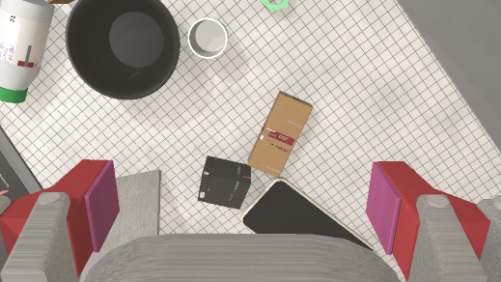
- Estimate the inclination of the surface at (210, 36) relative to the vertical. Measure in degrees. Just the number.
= 90
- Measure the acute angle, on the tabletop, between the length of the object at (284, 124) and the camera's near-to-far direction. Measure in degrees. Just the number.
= 23
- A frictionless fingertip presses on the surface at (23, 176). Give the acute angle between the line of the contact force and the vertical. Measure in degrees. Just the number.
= 88
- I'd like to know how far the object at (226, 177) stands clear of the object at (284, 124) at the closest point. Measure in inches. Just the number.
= 0.2
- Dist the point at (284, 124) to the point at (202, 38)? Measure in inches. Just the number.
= 4.6
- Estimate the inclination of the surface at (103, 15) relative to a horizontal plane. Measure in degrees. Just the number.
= 50
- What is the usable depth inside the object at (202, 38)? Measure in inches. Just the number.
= 1.3
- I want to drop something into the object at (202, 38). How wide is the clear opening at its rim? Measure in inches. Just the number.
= 1.3
